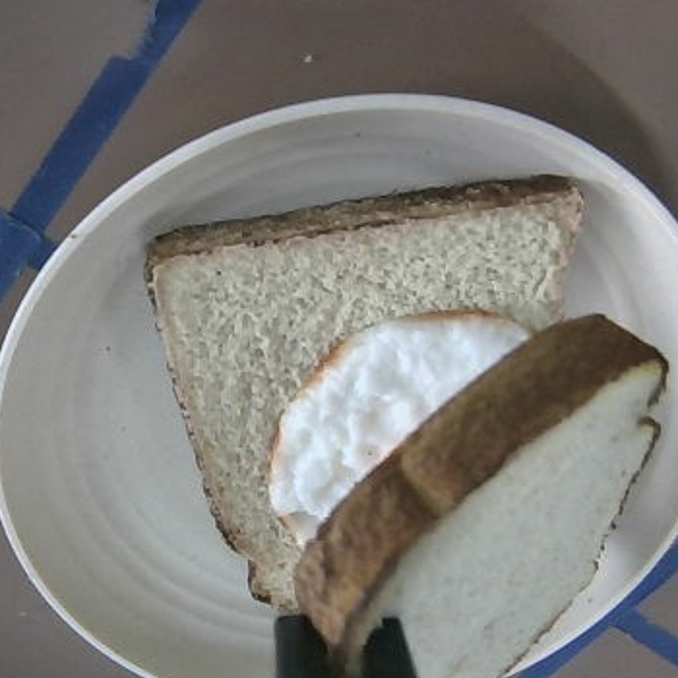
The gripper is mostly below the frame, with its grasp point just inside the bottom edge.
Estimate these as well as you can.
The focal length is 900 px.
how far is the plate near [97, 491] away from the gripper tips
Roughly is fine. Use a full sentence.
The plate near [97, 491] lies roughly 5 inches from the fingertips.
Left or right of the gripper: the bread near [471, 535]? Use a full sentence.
The bread near [471, 535] is positioned to the gripper's right.
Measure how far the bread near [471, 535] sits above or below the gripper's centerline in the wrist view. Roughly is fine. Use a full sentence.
In the tool frame, the up-or-down offset from the tool line to the bread near [471, 535] is 1 inch up.
